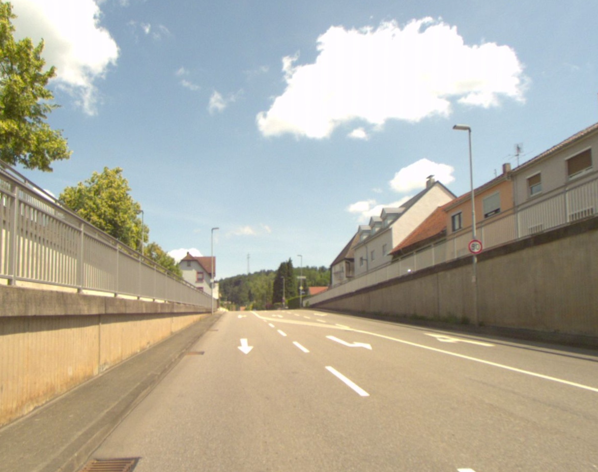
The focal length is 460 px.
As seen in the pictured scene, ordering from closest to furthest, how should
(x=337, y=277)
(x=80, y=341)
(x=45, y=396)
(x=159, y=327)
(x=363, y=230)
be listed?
(x=45, y=396)
(x=80, y=341)
(x=159, y=327)
(x=363, y=230)
(x=337, y=277)

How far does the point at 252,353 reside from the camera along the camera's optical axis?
14140 millimetres

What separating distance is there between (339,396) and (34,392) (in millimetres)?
4876

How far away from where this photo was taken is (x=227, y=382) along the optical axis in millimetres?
9174

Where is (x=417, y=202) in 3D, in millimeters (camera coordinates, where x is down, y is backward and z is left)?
(-3215, -52216, -11934)

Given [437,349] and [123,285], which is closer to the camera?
[123,285]

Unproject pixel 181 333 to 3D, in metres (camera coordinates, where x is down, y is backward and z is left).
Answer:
(4.35, -19.89, 5.37)

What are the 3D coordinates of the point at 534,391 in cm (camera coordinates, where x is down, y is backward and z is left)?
(269, -824, -392)

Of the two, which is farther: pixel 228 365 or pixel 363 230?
pixel 363 230

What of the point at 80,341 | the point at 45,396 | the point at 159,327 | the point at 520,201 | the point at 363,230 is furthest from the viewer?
the point at 363,230

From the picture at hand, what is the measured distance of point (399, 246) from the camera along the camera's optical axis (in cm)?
5096

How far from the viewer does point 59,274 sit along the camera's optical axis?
260 inches

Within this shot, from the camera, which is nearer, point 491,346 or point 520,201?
point 491,346

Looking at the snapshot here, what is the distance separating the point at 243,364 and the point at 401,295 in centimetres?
1942

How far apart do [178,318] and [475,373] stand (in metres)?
13.1

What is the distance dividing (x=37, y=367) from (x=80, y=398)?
60.0 inches

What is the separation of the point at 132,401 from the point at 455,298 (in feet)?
60.2

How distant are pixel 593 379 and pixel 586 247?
624 centimetres

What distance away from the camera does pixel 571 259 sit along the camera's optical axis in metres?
15.1

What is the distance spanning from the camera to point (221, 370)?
10.4 metres

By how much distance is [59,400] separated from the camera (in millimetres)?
6124

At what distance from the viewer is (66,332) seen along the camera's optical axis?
6.53 meters

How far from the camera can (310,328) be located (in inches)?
982
